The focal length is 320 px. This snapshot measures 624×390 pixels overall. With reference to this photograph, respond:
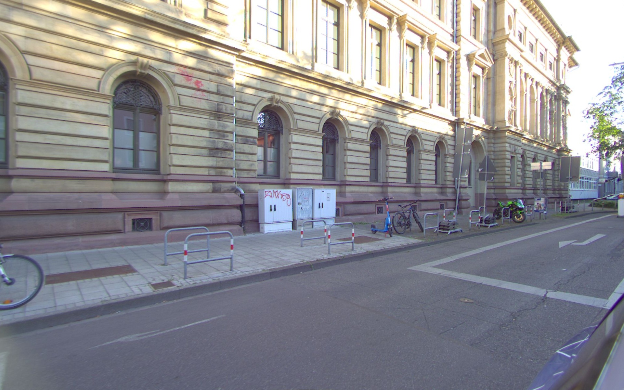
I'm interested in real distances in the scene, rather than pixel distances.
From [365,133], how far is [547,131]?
25.9 metres

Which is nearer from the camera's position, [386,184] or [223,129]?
[223,129]

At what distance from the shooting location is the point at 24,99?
6.79 m

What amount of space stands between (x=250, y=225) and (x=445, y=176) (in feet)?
45.8

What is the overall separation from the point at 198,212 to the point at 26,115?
423cm

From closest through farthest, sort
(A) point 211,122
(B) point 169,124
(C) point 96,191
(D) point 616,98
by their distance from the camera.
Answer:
(C) point 96,191 → (B) point 169,124 → (A) point 211,122 → (D) point 616,98

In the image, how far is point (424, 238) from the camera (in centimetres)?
1008

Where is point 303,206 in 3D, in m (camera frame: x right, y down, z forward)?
(-0.14, 0.53, 11.46)

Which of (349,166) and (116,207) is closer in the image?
(116,207)

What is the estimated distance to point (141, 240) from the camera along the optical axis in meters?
8.10

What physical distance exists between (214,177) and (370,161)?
25.4ft

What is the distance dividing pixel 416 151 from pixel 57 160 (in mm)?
15887

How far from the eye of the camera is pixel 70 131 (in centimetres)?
731

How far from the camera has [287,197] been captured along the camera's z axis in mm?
11003

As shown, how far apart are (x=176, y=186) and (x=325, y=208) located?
17.8 ft

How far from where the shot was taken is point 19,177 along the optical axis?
677cm

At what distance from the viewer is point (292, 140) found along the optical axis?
1189cm

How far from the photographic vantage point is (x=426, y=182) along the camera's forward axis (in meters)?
18.0

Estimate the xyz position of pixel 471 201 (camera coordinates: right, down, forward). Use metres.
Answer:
(10.33, 0.61, 20.41)

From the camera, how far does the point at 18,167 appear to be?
6.89 m

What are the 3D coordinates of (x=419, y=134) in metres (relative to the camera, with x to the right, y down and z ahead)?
(6.03, -2.96, 17.47)

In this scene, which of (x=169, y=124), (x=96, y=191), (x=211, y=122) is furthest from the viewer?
(x=211, y=122)

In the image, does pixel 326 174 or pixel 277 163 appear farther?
pixel 326 174
